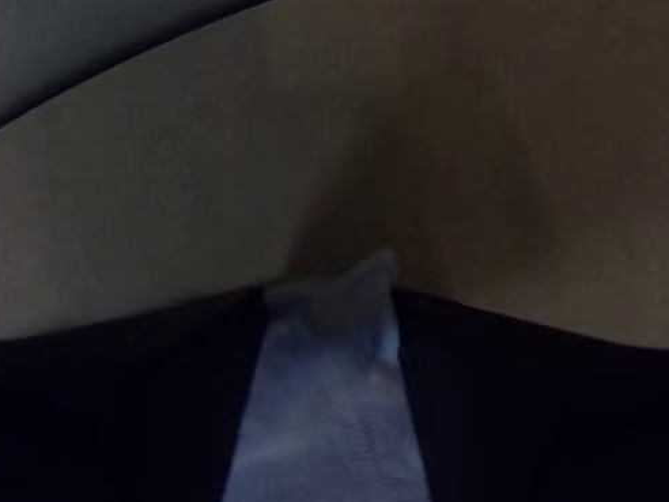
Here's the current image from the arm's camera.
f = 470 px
the point at column 7, row 290 distance from viewpoint:
5.3 inches
the point at column 480, row 282 distance from viewpoint:
4.5 inches
the point at column 482, row 138 distance from viewpoint:
4.6 inches
the point at column 469, row 132 distance from viewpoint:
4.6 inches
